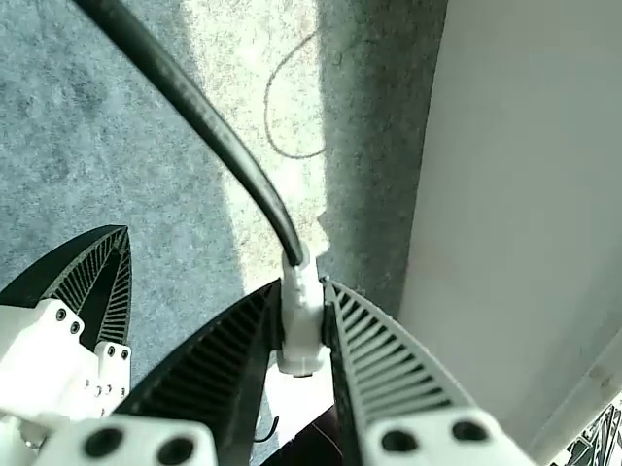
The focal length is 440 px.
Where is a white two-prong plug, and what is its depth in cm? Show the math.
Position in the image: (299, 311)
Edges: (281, 308), (322, 309)
Apparent span = √((322 − 281)² + (309 − 308)²) = 41 px
Actual span ≈ 1.1 cm
Distance from the camera = focal length × actual span ÷ apparent span = 440 × 1.1 ÷ 41 = 11.8 cm
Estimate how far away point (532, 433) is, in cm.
54.0
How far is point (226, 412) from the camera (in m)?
0.082
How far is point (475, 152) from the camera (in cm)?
41.5
